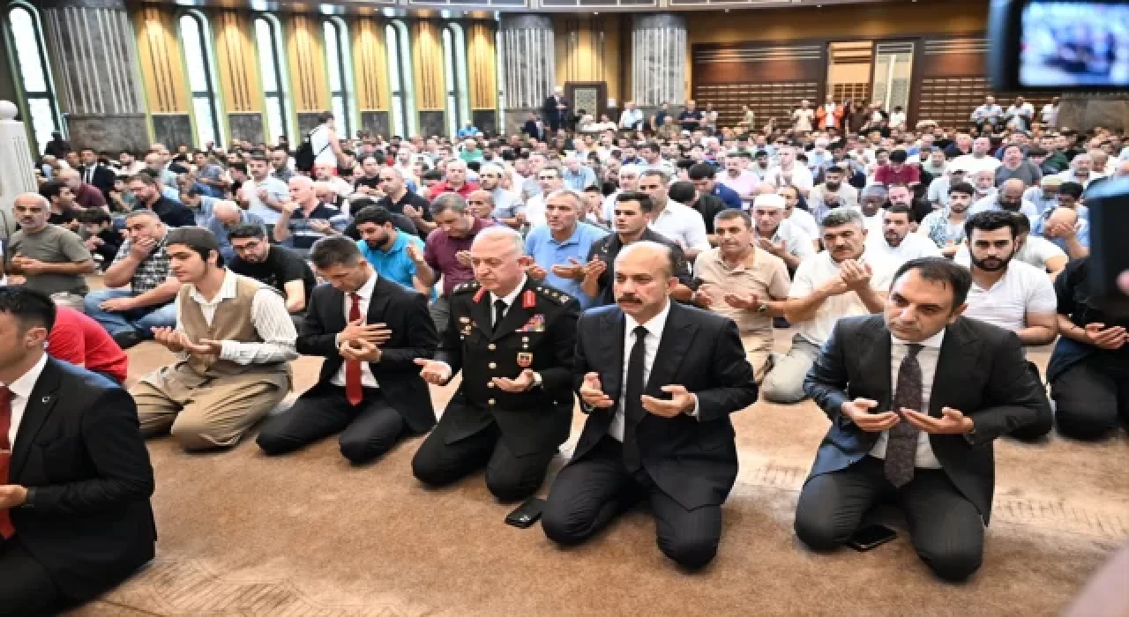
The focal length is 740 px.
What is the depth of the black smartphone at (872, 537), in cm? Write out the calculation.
Opposite edges: (847, 546), (890, 527)
True size across the line of sight ≈ 18.0 cm
Size in the image = √((890 − 847)² + (546 − 527)²) = 47 px
Distance from the camera = focal length × true size / size in the image = 740 × 18.0 / 47 = 283.4 cm
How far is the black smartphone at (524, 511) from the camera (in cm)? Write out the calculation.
Opposite edges: (510, 526), (544, 499)
True size across the line of sight ≈ 18.1 cm
Size in the image = √((544 − 510)² + (526 − 499)²) = 43 px
Distance from the camera = focal length × true size / size in the image = 740 × 18.1 / 43 = 311.5 cm
